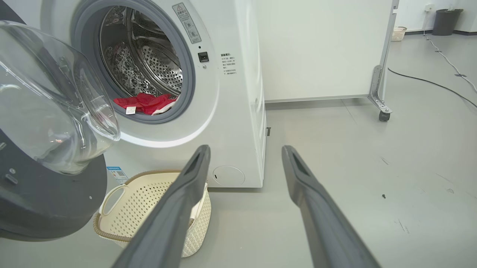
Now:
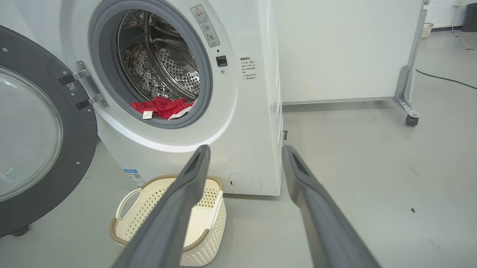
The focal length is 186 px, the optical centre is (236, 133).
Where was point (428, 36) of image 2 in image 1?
[402, 39]
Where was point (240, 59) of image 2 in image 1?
[221, 55]
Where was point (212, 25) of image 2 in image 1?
[193, 23]
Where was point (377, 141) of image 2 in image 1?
[353, 135]
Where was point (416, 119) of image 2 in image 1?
[388, 114]
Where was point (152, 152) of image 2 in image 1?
[136, 148]
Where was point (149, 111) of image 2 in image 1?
[133, 107]
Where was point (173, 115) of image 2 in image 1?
[156, 111]
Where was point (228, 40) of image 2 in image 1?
[209, 37]
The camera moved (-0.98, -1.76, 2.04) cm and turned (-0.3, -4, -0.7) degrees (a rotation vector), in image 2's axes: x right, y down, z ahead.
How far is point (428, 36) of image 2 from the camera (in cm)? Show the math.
In image 1: (402, 39)
Lens distortion: too large to triangulate
Depth ≈ 162.5 cm
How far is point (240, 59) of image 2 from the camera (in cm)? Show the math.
In image 1: (221, 55)
Lens distortion: small
With the camera's turn undone = (221, 55) rotated by (0.3, 4, 0.7) degrees = (235, 54)
Shift in x = 235 - 240 = -5 px, too small to triangulate
Depth ≈ 33.9 cm
